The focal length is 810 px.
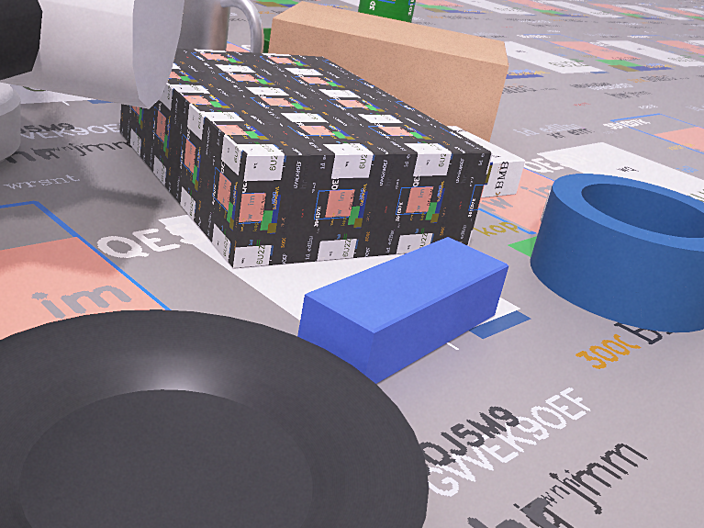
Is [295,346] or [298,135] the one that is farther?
[298,135]

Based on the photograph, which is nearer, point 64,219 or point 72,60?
point 72,60

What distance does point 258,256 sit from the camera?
41.5 centimetres

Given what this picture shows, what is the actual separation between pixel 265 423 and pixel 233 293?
0.10 metres

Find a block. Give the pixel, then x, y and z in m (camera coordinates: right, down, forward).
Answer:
(404, 307), at (0.022, 0.018, 0.340)

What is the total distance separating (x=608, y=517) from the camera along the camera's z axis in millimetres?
289

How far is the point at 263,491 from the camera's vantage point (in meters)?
0.26

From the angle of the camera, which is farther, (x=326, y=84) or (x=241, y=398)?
(x=326, y=84)

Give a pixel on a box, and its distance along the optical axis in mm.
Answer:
(304, 160), 402 mm

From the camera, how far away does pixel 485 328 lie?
401mm

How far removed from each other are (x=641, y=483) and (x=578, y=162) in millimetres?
440

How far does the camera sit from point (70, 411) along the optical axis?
28.3 centimetres

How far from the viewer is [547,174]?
0.66 m

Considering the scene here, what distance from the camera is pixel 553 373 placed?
373mm

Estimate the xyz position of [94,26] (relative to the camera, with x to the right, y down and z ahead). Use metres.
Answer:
(-0.100, -0.092, 0.314)

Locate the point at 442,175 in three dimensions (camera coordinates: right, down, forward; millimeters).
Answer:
(50, -49, 451)

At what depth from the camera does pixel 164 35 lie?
36.8 cm

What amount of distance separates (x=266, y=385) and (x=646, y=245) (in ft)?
0.71

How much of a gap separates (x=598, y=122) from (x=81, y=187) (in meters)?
0.58
